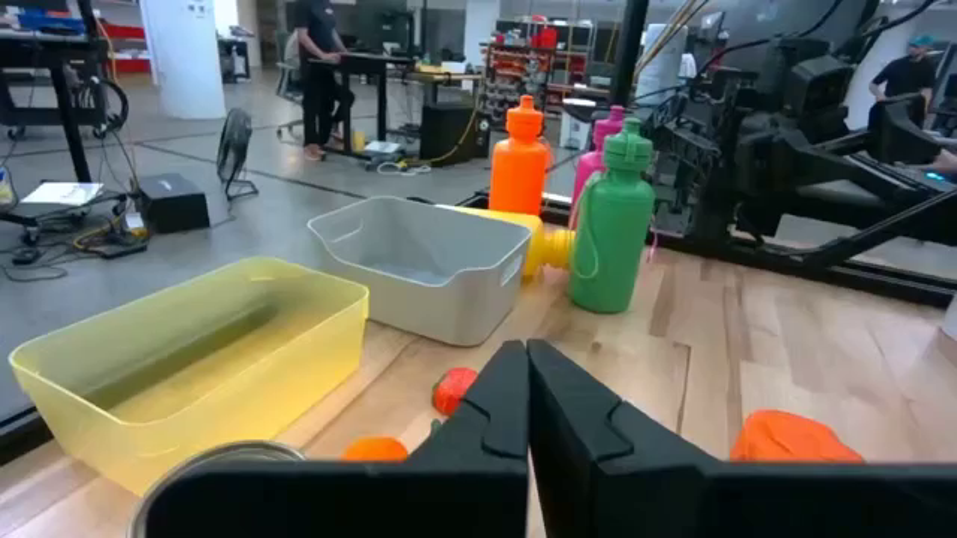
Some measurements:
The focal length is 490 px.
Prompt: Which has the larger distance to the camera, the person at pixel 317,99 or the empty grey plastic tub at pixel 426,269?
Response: the person

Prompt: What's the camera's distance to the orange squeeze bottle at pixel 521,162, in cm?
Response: 62.8 cm

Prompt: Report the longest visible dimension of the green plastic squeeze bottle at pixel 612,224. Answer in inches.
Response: 7.7 in

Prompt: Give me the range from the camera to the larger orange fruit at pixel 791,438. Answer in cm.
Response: 27.1 cm

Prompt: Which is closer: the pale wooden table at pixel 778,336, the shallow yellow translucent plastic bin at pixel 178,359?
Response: the shallow yellow translucent plastic bin

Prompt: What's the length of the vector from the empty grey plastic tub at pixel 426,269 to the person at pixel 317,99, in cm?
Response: 409.9 cm

